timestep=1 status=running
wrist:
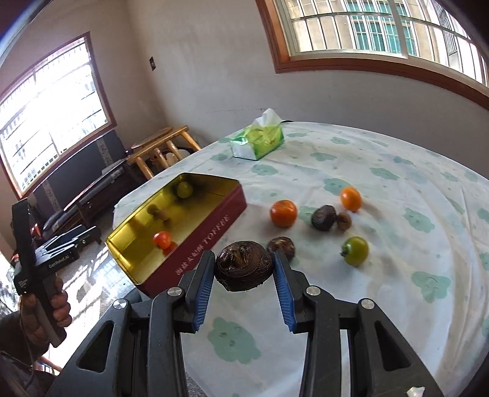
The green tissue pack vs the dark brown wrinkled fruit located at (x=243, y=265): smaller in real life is the dark brown wrinkled fruit.
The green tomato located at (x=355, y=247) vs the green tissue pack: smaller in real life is the green tomato.
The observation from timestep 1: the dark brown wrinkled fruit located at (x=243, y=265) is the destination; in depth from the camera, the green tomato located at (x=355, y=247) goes closer
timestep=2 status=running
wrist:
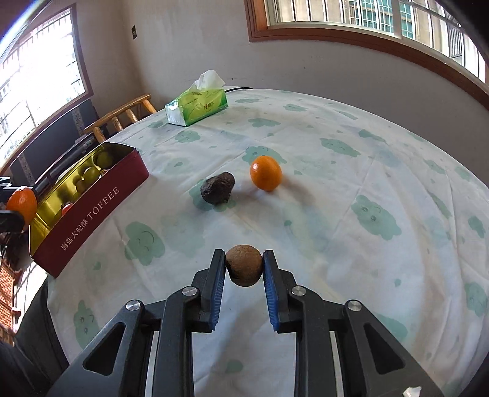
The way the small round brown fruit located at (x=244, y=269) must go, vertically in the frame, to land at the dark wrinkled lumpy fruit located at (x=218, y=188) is up.
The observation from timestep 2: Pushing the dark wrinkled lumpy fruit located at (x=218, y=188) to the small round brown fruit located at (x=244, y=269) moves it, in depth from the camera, closer
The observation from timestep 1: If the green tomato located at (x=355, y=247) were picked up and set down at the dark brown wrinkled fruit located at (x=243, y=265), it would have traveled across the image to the left.
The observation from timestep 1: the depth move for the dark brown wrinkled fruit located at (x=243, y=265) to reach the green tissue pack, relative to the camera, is farther
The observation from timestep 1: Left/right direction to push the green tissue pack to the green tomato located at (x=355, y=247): right.
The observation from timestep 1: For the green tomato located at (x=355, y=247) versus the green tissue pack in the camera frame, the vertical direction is down.
